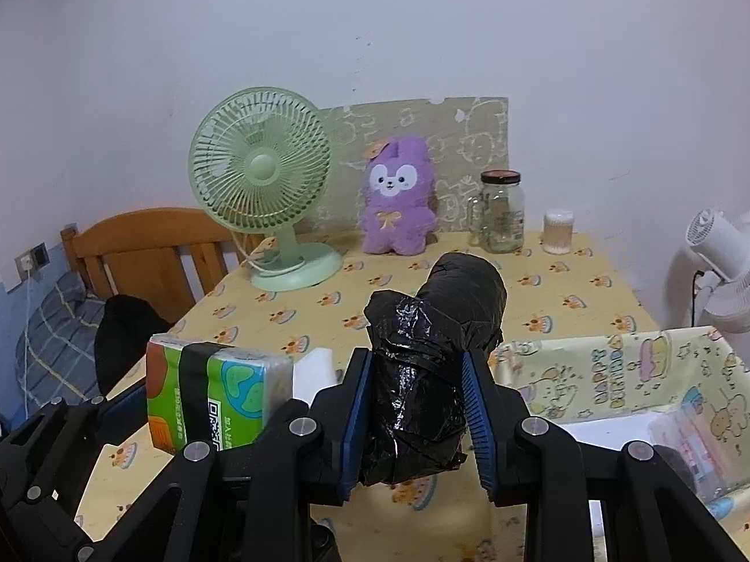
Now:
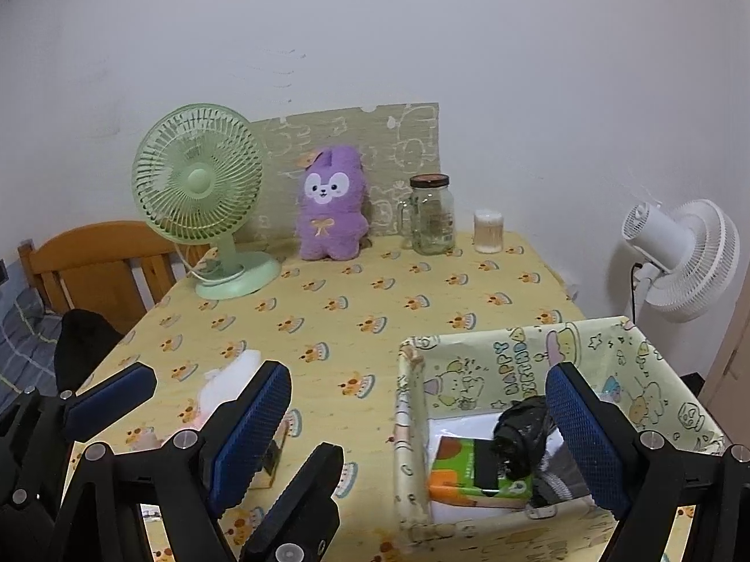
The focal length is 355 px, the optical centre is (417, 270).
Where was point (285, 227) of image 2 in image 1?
[346, 219]
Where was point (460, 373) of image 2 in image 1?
[554, 381]
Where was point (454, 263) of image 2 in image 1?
[524, 263]
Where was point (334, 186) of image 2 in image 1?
[402, 179]
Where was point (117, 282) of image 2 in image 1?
[165, 269]
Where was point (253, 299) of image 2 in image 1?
[314, 292]
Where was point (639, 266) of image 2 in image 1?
[701, 273]
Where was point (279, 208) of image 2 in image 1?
[340, 199]
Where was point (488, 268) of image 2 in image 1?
[559, 270]
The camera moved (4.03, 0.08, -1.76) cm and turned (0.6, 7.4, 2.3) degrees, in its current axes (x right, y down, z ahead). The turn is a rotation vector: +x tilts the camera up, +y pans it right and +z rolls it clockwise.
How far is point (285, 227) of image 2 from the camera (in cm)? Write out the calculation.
Match in image 1: (346, 219)
Lens distortion: too large to triangulate
Depth: about 74.8 cm
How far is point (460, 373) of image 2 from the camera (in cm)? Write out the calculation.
Match in image 1: (554, 381)
Lens distortion: too large to triangulate
Depth: about 26.9 cm
